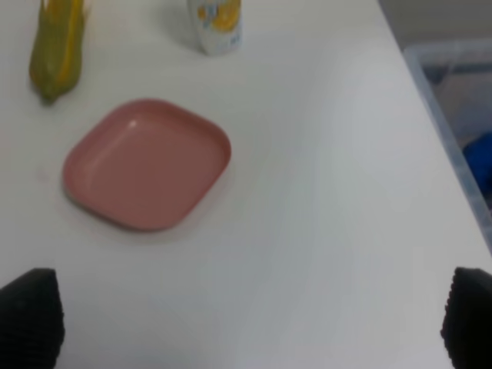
measured depth of the plate located at column 146, row 174: 445 mm
camera range to point column 74, row 354: 356 mm
point column 203, row 186 distance to camera: 435 mm
distance camera to the bin located at column 453, row 100: 633 mm
point column 379, row 269 distance to camera: 391 mm
point column 390, row 28 camera distance: 564 mm
point column 288, row 40 depth from viewpoint: 553 mm
